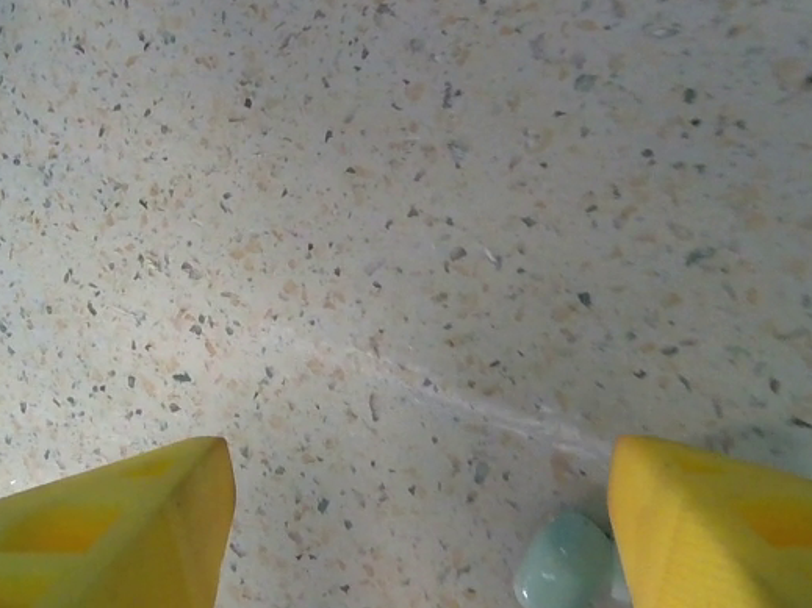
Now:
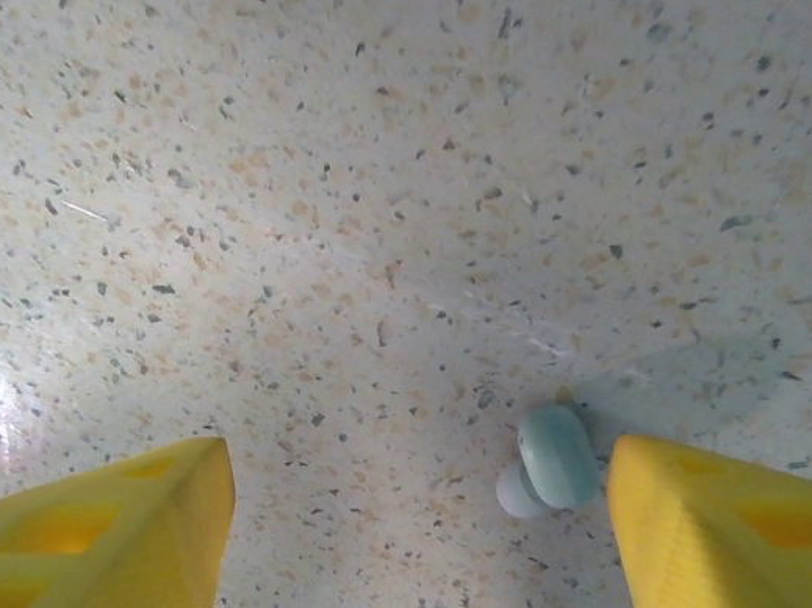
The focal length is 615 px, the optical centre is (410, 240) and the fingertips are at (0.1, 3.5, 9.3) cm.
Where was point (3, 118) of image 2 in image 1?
[57, 233]
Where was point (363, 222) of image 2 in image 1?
[346, 295]
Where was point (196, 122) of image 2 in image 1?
[202, 218]
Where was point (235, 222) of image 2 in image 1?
[237, 307]
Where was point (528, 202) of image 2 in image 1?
[491, 258]
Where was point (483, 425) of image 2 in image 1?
[482, 503]
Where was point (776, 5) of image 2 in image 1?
[688, 40]
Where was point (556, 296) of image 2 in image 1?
[533, 352]
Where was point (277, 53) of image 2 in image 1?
[263, 149]
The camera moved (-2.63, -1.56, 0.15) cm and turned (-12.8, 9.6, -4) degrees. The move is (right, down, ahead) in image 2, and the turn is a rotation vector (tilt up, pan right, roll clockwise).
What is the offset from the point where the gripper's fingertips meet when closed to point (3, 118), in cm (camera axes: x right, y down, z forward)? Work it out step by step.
Same point in image 1: (57, 233)
Lens distortion: small
Corrected for the turn = (57, 233) rotated by (12.8, -9.6, 4) degrees = (-106, 50)
Shift in x = -106 - 3 = -109 px
Pixels from centre = -106 - 410 = -516 px
Depth = (focal length × move right - pixels from centre × move ahead) / shift = (615 × (-2.63) - (-516) × 0.15) / (-109) = (-1617.45 - (-77.4)) / (-109) = -1540.05 / (-109) = 14.1 cm
Right of the camera ≈ -9.5 cm
Down from the camera ≈ -2.9 cm
Offset = (right, down, depth) - fingertips = (-9.5, -2.9, 14.1) - (0.1, 3.5, 9.3) = (-9.6, -6.4, 4.8) cm
If I closed now, would that point be between the fingertips? no
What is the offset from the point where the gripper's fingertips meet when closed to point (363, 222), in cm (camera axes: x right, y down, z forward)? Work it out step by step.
Same point in image 1: (346, 295)
Lens distortion: small
Corrected for the turn = (346, 295) rotated by (12.8, -9.6, 4) degrees = (239, 148)
Shift in x = 239 - 363 = -124 px
Pixels from centre = 239 - 410 = -171 px
Depth = (focal length × move right - pixels from centre × move ahead) / shift = (615 × (-2.63) - (-171) × 0.15) / (-124) = (-1617.45 - (-25.65)) / (-124) = -1591.8 / (-124) = 12.8 cm
Right of the camera = (x - centre x) × depth / focal length = (363 - 410) × 12.8 / 615 = -1.0 cm
Down from the camera = (y - centre y) × depth / focal length = (222 - 240) × 12.8 / 615 = -0.4 cm
Offset = (right, down, depth) - fingertips = (-1.0, -0.4, 12.8) - (0.1, 3.5, 9.3) = (-1.1, -3.9, 3.5) cm
If I closed now, would that point be between the fingertips? no
